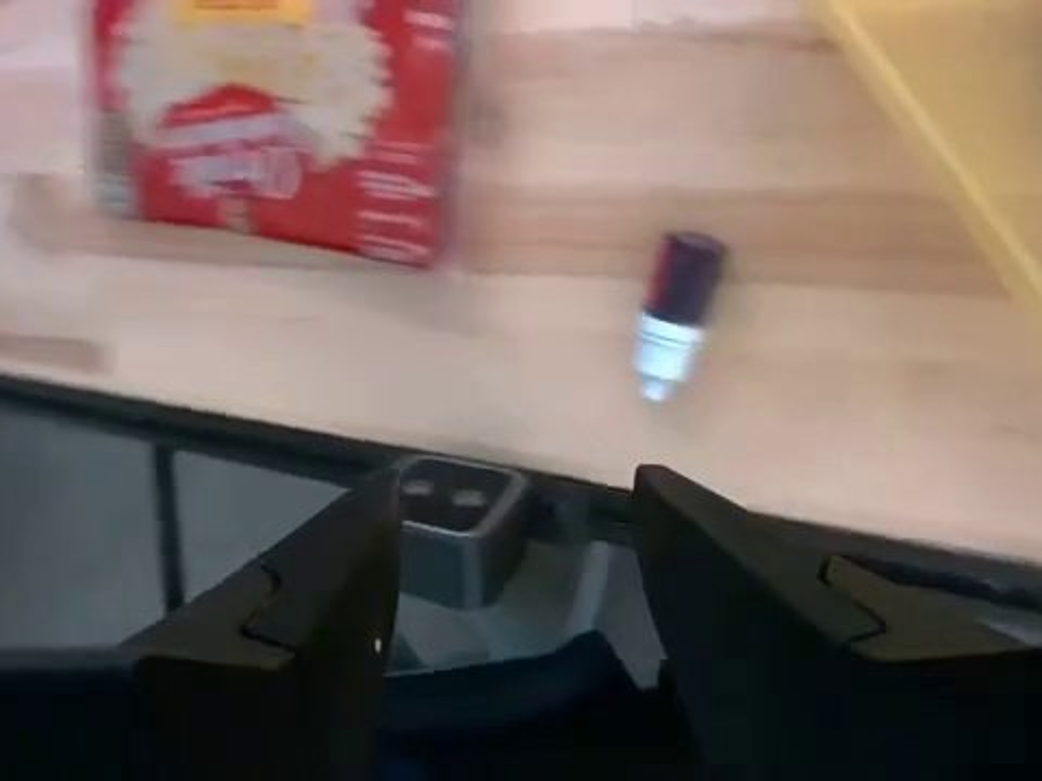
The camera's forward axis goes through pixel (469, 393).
**Question:** What would the coordinates of the small dark-capped bottle be in the camera's reference frame (x right, y down, z forward), in centimeters?
**Answer:** [5.9, -2.4, 20.1]

**Question:** Estimate the camera-relative 3D coordinates of the red packet. Units: centimeters. Axes: x right, y down, z forward.
**Answer:** [-6.2, -9.4, 23.3]

